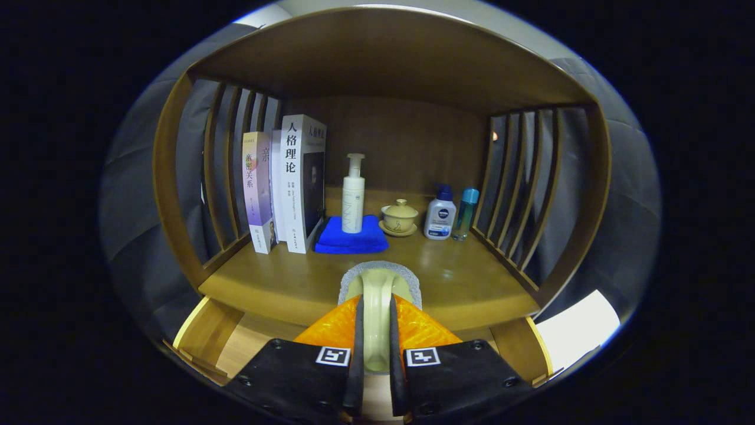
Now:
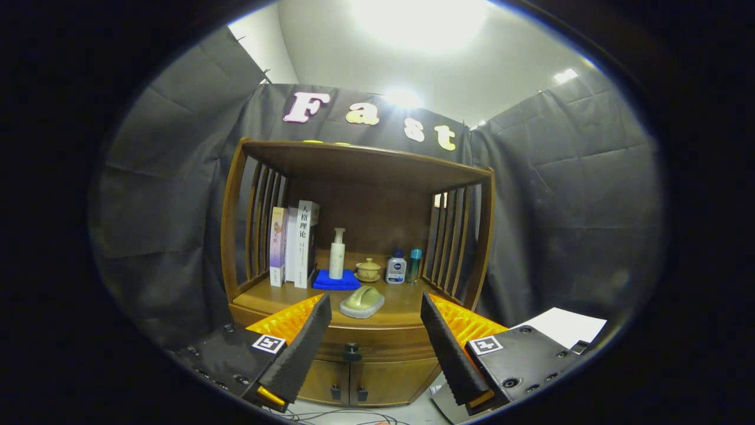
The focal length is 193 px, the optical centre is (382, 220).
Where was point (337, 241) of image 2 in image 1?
[353, 173]
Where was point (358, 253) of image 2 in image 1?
[386, 191]
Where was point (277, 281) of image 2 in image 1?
[262, 245]
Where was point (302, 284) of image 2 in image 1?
[299, 248]
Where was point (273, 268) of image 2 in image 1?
[254, 226]
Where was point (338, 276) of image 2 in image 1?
[355, 229]
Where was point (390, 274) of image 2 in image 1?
[432, 224]
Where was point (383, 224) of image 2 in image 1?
[422, 150]
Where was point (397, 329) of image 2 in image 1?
hidden
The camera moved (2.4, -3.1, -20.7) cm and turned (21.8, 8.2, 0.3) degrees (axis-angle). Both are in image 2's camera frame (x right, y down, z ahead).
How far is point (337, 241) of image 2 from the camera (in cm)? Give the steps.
Match in image 1: (353, 173)
Lens distortion: too large to triangulate
Depth by eye ≈ 56.3 cm
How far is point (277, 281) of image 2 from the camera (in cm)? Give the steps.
Match in image 1: (262, 245)
Lens distortion: too large to triangulate
Depth by eye ≈ 42.7 cm
